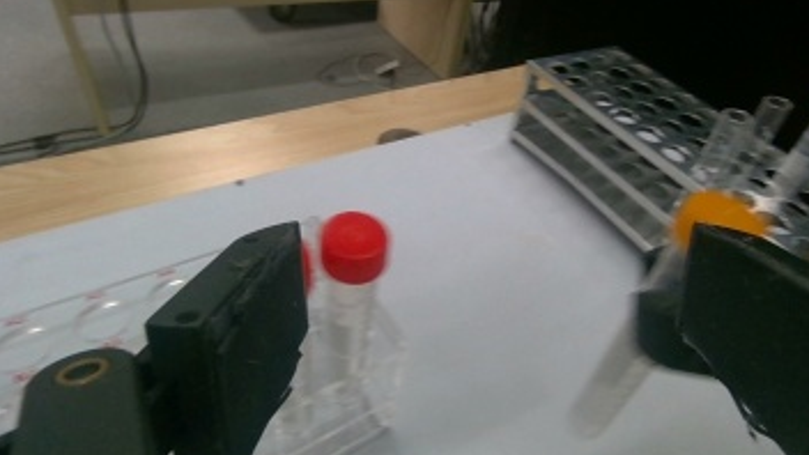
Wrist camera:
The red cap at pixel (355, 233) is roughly 1.8 centimeters across.
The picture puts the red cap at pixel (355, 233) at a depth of 14.7 centimeters.
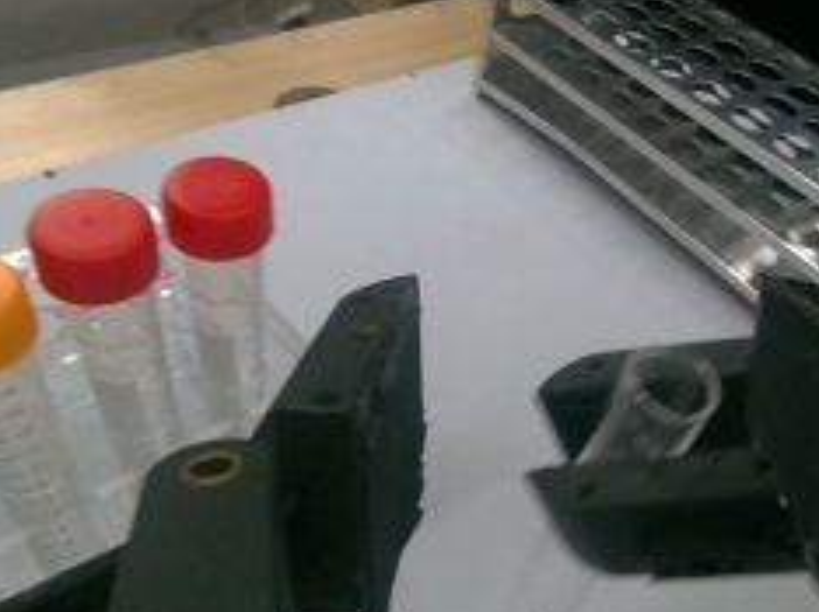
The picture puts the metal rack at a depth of 31.8 centimeters.
